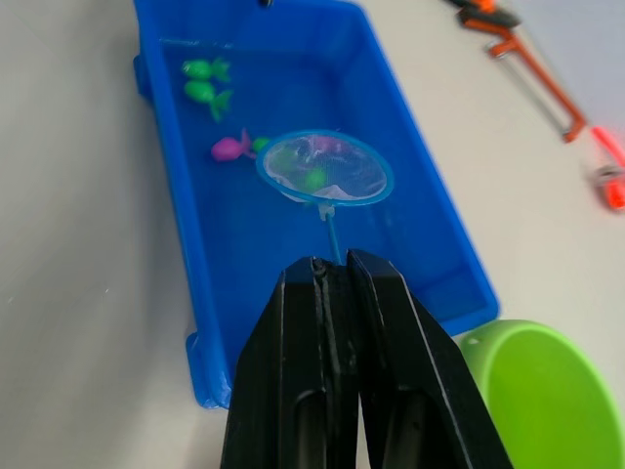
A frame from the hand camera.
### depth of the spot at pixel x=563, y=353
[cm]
24.5 centimeters

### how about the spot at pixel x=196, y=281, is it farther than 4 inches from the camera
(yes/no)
Yes

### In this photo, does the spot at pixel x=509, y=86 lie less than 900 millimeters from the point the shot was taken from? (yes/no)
Yes

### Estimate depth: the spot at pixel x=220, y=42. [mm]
305 millimeters

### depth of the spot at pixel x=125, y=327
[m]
0.224 meters

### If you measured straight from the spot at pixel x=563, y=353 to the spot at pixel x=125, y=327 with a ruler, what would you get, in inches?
10.9 inches

